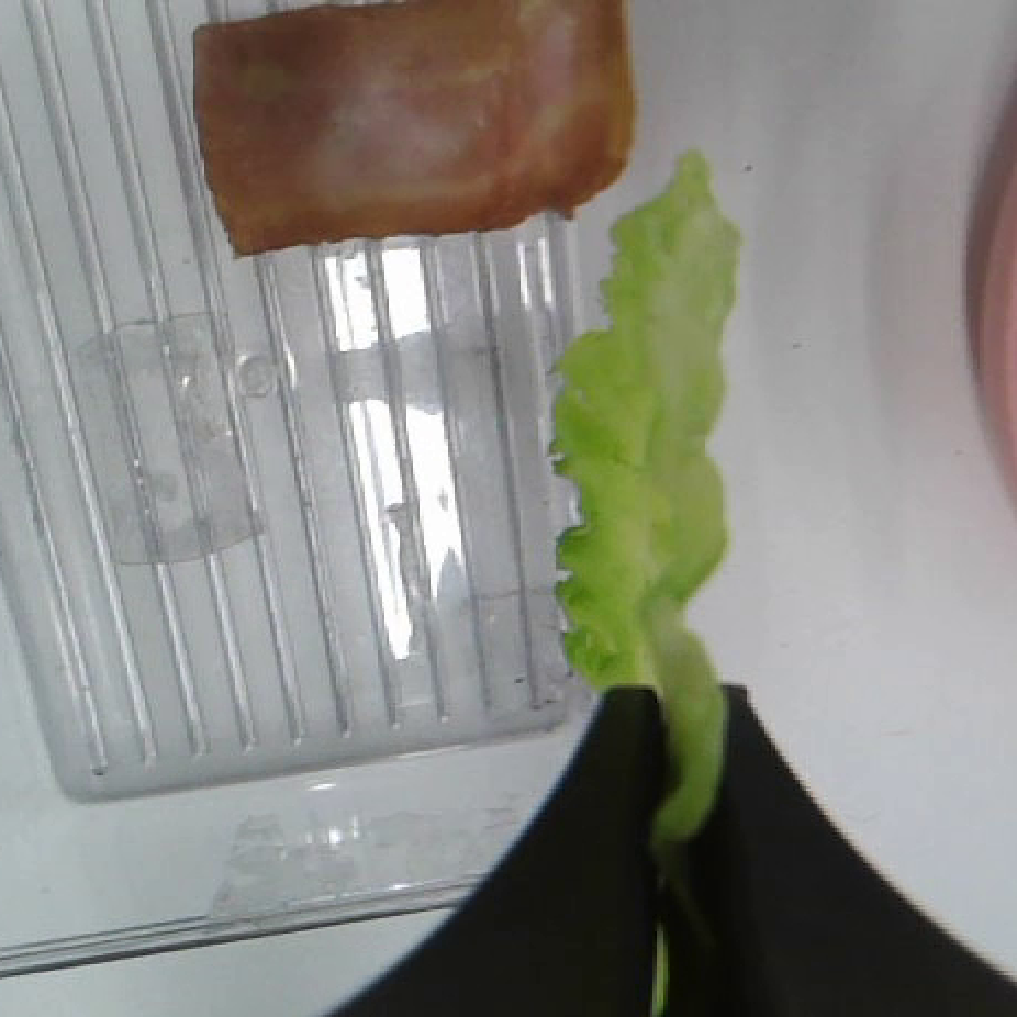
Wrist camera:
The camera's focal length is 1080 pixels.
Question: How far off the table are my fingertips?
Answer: about 12.9 cm

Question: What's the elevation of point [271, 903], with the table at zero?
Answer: about 3.5 cm

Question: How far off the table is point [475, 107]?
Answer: about 1.8 cm

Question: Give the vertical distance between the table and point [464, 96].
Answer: about 1.6 cm

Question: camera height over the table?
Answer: about 23.5 cm

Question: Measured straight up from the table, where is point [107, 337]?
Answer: about 0.0 cm

